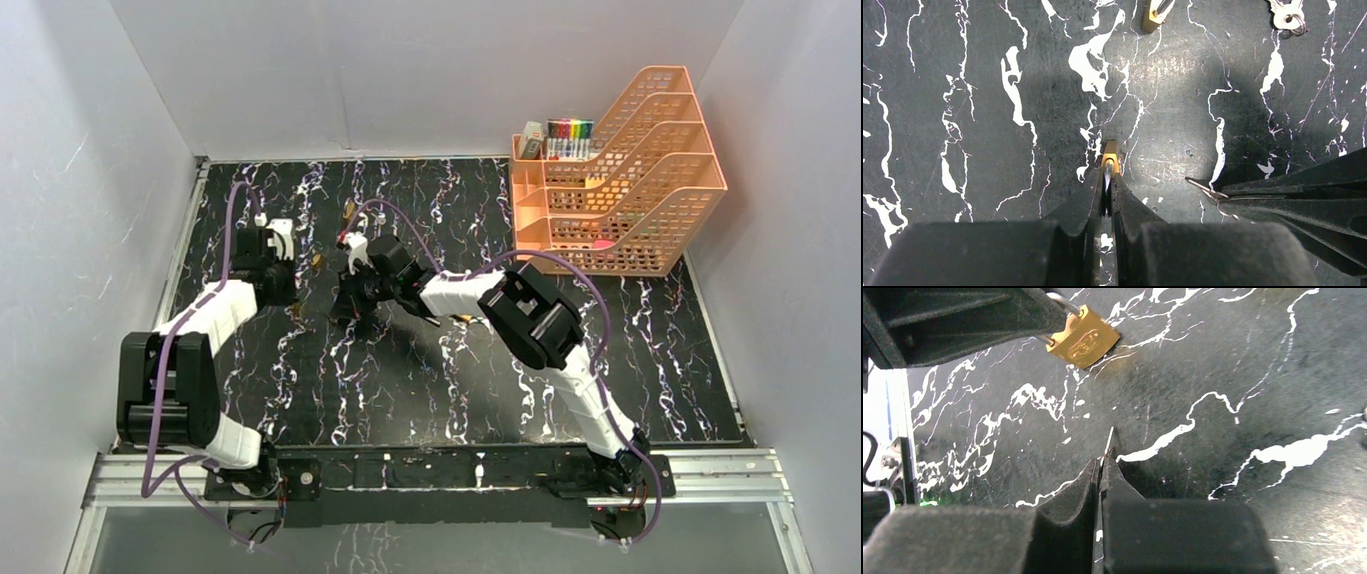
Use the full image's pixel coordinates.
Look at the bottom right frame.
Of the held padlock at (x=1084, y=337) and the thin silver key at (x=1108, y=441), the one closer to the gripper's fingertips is the thin silver key.
